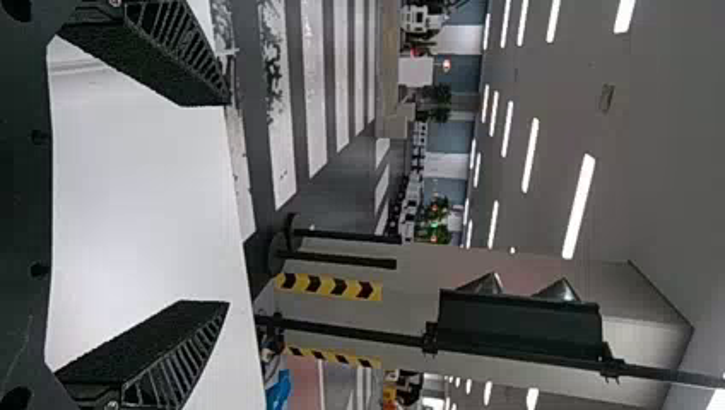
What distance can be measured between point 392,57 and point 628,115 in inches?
184.54

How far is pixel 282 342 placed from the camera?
282.3 centimetres

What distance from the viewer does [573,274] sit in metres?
2.763

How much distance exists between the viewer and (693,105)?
2355mm

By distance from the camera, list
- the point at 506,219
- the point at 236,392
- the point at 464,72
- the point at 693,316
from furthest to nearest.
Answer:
the point at 464,72, the point at 506,219, the point at 693,316, the point at 236,392

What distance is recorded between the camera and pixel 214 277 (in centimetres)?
62.0

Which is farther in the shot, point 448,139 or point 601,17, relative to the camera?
point 448,139

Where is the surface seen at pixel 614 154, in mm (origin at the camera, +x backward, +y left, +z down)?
(-3310, -2268, -439)

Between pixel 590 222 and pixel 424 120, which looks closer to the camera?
pixel 590 222

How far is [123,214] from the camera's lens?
429mm

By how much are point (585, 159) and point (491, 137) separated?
6575mm

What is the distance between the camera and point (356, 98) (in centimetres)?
496.6

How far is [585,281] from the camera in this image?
268.0 cm

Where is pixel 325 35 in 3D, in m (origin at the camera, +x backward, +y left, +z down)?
(-3.468, 0.346, -1.583)

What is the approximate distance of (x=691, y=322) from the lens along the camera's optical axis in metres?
2.245

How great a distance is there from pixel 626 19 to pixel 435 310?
10.169 feet

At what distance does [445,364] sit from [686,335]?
149.0 centimetres

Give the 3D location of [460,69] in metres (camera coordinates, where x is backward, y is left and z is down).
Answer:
(-13.871, -3.680, -5.042)

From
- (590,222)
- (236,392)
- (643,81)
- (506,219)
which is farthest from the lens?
(506,219)

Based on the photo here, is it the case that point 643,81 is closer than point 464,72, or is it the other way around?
point 643,81

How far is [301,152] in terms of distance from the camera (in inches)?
122.66

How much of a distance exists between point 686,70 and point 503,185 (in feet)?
19.151

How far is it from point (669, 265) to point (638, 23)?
205.9cm
